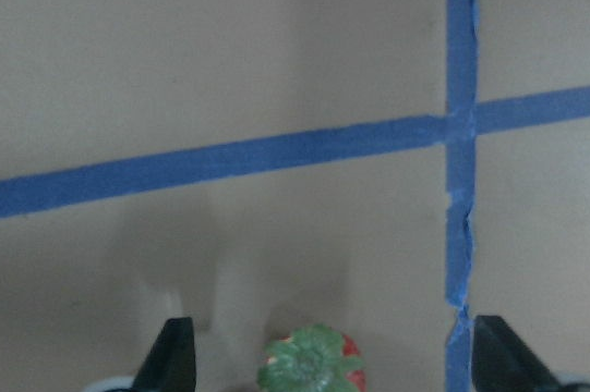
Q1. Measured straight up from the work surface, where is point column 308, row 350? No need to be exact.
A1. 18 millimetres

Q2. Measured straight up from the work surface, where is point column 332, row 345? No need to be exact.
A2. 18 millimetres

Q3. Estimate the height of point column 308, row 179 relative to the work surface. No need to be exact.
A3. 0 millimetres

